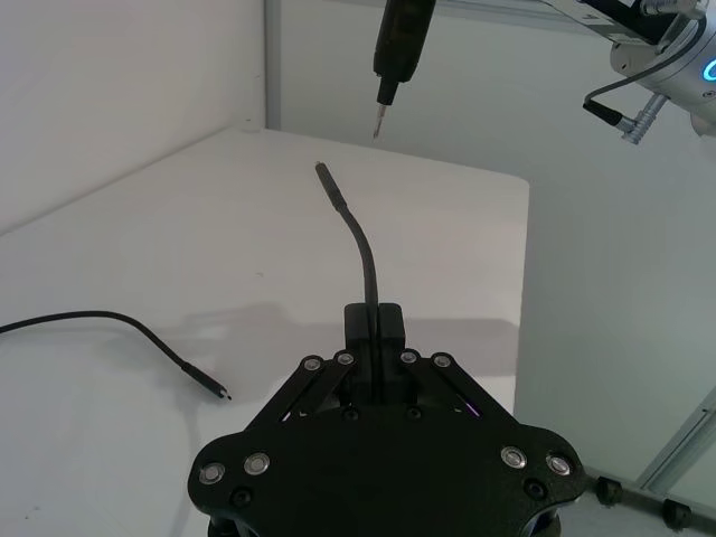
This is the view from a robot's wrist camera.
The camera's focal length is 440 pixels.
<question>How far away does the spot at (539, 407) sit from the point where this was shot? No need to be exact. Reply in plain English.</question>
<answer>The distance from the camera to the spot at (539, 407) is 100 centimetres.</answer>
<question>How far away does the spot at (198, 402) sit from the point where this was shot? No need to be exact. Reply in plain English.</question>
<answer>The distance from the camera to the spot at (198, 402) is 30 centimetres.</answer>
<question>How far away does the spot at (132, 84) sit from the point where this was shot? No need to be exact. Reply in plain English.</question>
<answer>The distance from the camera to the spot at (132, 84) is 57 centimetres.</answer>
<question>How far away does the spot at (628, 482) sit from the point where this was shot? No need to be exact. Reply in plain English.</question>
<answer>The distance from the camera to the spot at (628, 482) is 103 centimetres.</answer>
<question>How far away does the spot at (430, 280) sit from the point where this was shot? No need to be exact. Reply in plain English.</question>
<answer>The distance from the camera to the spot at (430, 280) is 44 centimetres.</answer>
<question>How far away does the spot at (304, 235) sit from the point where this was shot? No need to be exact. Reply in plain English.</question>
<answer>The distance from the camera to the spot at (304, 235) is 49 centimetres.</answer>
